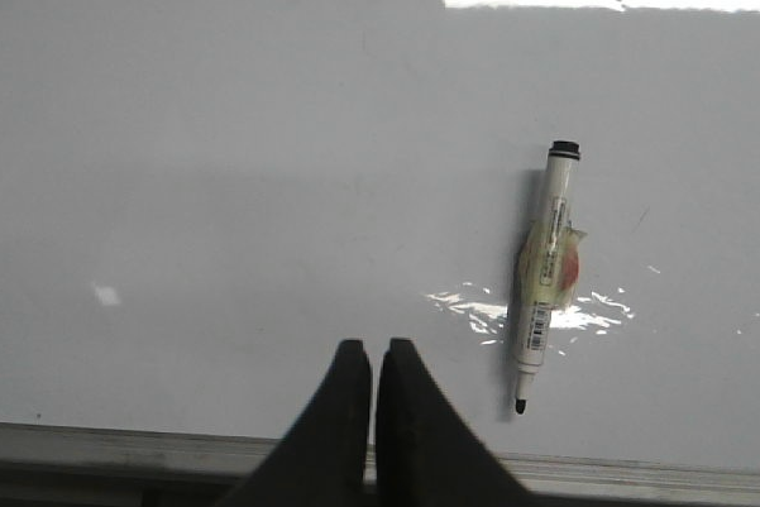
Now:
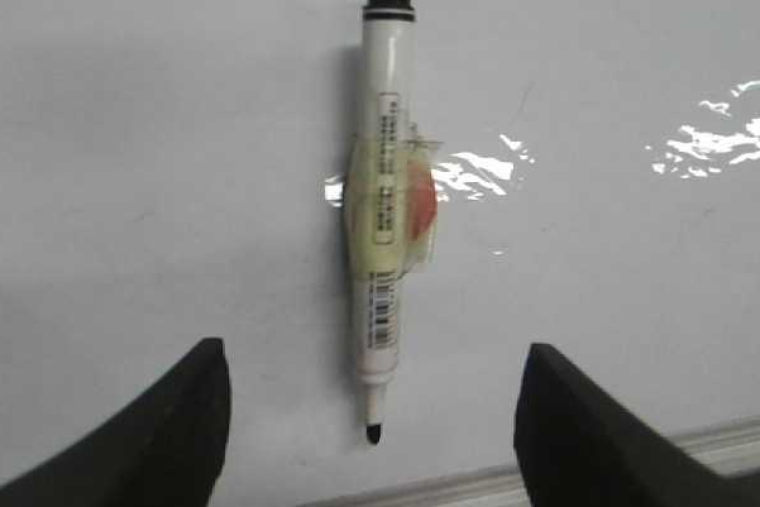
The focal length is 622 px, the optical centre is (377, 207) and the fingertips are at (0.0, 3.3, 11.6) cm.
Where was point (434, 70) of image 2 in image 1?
[585, 191]
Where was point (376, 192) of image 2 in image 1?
[544, 253]
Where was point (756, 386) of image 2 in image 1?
out of view
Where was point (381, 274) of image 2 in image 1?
[541, 303]
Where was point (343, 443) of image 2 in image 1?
[496, 414]
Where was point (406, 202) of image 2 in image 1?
[561, 264]
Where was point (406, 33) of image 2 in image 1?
[574, 166]
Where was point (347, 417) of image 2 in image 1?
[501, 398]
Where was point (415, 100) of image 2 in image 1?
[571, 207]
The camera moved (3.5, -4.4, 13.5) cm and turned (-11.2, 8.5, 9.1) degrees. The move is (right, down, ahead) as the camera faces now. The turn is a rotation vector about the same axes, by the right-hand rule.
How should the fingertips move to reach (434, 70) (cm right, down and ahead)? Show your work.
Match in image 1: (585, 191)
Lens distortion: small
Without the rotation = (585, 191) rotated by (11.2, -8.5, -9.1) degrees = (476, 45)
Disparity in x = 476 - 434 = 42 px
Pixels from centre = 476 - 377 = 99 px
Depth = (focal length · move right - pixels from centre · move ahead) / disparity = (622 · 3.5 - 99 · 13.5) / 42 = (2177 - 1336.5) / 42 = 840.5 / 42 = 20.0 cm
Right of the camera = (x - centre x) · depth / focal length = (434 - 377) · 20.0 / 622 = 1.8 cm
Down from the camera = (y - centre y) · depth / focal length = (70 - 207) · 20.0 / 622 = -4.4 cm
Offset = (right, down, depth) - fingertips = (1.8, -4.4, 20.0) - (0.0, 3.3, 11.6) = (1.8, -7.7, 8.4) cm
Between the fingers? no
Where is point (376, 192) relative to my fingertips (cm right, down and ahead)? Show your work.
Match in image 1: (544, 253)
Lens distortion: small
Without the rotation = (544, 253) rotated by (11.2, -8.5, -9.1) degrees = (445, 112)
Disparity in y = 112 - 192 = -80 px
Pixels from centre = 112 - 207 = -95 px
Depth = (focal length · move down - pixels from centre · move ahead) / disparity = (622 · (-4.4) - (-95) · 13.5) / (-80) = (-2736.8 - (-1282.5)) / (-80) = -1454.3 / (-80) = 18.2 cm
Right of the camera = (x - centre x) · depth / focal length = (376 - 377) · 18.2 / 622 = 0.0 cm
Down from the camera = (y - centre y) · depth / focal length = (192 - 207) · 18.2 / 622 = -0.4 cm
Offset = (right, down, depth) - fingertips = (0.0, -0.4, 18.2) - (0.0, 3.3, 11.6) = (0.0, -3.7, 6.6) cm
Between the fingers? no
